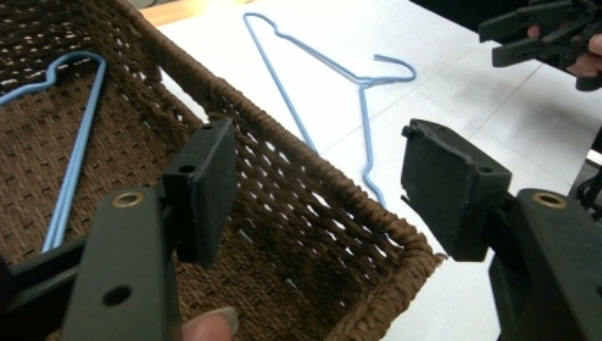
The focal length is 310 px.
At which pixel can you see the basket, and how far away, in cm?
(45,140), 27.1 cm

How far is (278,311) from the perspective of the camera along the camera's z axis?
20.9 cm

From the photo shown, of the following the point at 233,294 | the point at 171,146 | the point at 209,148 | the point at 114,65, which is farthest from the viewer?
the point at 114,65

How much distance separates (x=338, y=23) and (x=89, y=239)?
50.9cm

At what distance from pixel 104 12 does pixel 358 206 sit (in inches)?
10.72

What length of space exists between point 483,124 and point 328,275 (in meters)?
0.31

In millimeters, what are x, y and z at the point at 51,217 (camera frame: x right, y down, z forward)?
(-185, 35, 229)

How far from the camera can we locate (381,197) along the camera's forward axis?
0.28 meters

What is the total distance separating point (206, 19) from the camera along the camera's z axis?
44.9 centimetres

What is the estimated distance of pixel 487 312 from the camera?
9.08 inches

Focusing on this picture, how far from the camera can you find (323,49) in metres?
0.44

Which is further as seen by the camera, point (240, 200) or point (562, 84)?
point (562, 84)

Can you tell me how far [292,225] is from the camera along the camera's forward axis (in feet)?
0.60

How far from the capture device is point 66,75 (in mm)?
324

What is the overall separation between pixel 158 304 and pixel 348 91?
36.3 centimetres

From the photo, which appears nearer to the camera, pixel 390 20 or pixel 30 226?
pixel 30 226

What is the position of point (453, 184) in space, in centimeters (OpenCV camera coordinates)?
(4.3, 0.4, 8.7)

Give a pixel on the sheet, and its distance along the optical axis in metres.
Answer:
[334,76], 0.399 metres

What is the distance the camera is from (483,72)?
0.46 metres
